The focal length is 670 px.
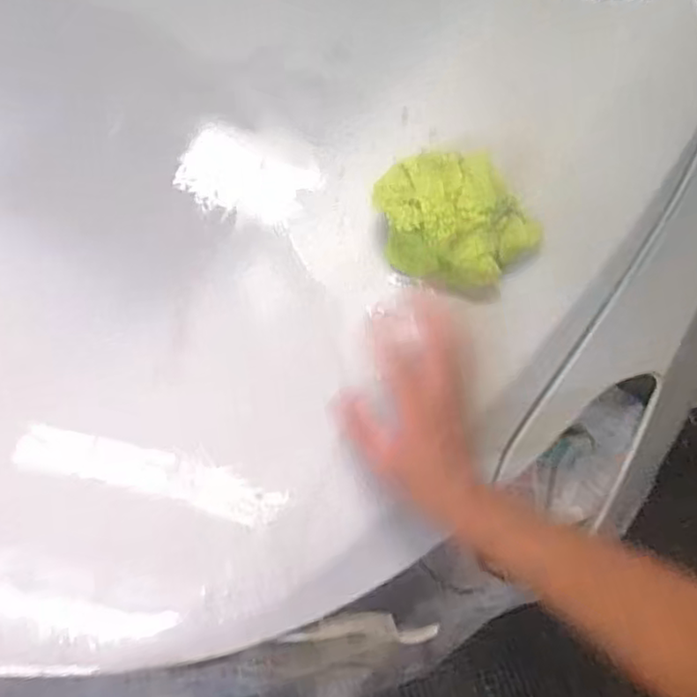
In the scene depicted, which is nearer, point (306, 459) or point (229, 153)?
point (306, 459)

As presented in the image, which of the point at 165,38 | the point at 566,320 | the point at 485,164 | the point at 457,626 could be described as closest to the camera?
the point at 485,164

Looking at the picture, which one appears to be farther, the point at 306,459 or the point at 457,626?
the point at 457,626

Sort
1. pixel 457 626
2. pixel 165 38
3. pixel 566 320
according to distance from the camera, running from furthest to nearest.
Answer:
pixel 457 626
pixel 165 38
pixel 566 320

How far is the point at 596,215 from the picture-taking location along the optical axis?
58.4 centimetres

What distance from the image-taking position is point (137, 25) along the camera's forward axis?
0.66m

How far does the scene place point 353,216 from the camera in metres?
0.60

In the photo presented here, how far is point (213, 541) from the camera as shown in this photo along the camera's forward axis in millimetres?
584

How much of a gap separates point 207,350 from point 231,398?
0.160ft

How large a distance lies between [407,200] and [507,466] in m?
0.26

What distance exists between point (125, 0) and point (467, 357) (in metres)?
0.49

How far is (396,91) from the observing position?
2.079ft

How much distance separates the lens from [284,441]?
1.872 feet

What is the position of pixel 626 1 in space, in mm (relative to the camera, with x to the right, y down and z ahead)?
(272, -340, 630)

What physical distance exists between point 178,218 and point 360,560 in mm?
341

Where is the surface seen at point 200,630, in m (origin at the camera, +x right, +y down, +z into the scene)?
(-0.125, 0.239, 0.587)

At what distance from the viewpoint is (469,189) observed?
53.3cm

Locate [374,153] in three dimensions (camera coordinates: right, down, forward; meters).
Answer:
(0.024, -0.182, 0.615)

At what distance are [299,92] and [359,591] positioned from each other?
1.496 feet

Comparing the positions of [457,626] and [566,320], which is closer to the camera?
[566,320]

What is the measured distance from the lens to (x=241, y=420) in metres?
0.58

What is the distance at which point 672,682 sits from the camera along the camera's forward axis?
1.187 feet

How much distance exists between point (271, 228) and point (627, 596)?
404 mm
